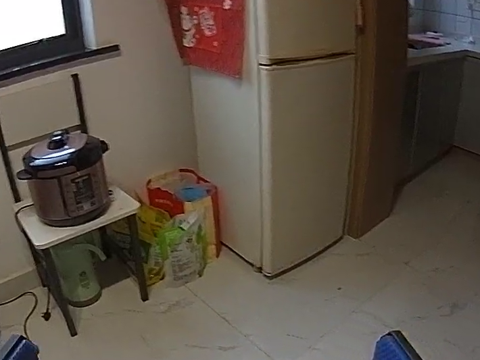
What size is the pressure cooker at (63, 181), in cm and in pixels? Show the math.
Actual size ≈ 31.1 cm
Edges: (61, 130), (66, 227)
Apparent size = √((66 − 61)² + (227 − 130)²) = 97 px
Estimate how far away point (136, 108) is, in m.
1.666
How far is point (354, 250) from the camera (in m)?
1.780
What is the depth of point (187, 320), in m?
1.501
